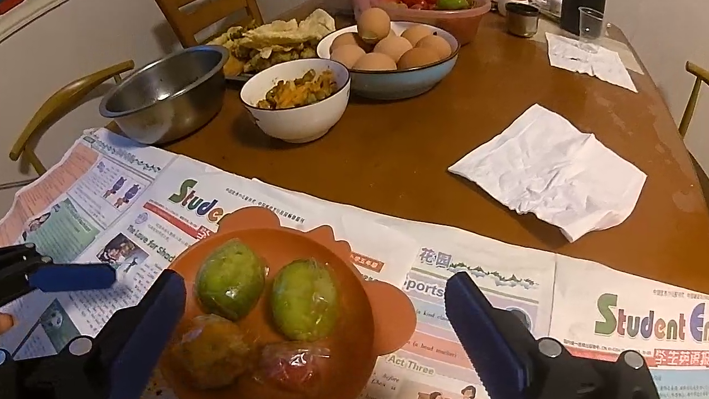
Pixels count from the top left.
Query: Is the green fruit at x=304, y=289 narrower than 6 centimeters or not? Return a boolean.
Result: True
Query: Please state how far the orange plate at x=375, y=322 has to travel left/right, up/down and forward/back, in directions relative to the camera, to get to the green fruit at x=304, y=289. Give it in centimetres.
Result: Left by 3.9 centimeters, up by 1.7 centimeters, forward by 0.9 centimeters.
